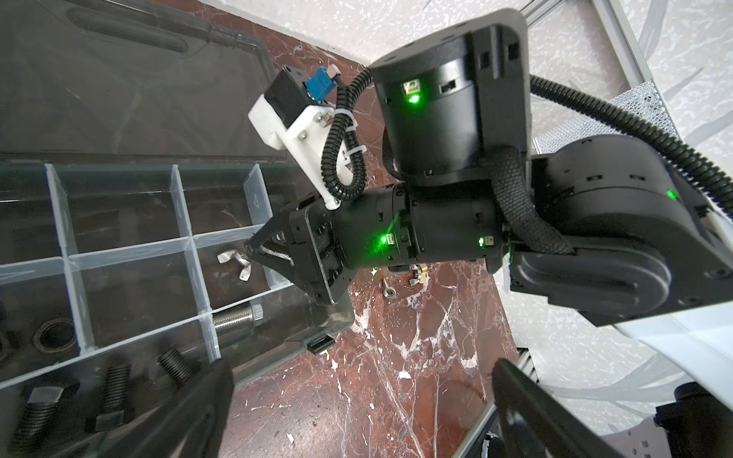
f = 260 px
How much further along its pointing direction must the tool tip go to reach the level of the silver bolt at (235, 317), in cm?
13.5 cm

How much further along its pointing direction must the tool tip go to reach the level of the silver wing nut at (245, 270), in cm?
17.6 cm

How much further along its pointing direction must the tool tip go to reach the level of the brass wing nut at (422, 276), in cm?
32.9 cm

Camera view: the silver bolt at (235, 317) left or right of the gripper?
Left

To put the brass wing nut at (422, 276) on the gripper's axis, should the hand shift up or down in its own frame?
Down

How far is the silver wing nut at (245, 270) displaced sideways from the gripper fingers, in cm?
13.0 cm left

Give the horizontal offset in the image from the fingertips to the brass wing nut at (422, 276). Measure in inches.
4.4 in right

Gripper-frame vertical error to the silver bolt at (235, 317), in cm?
10.6 cm down

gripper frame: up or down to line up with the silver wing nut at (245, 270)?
Down

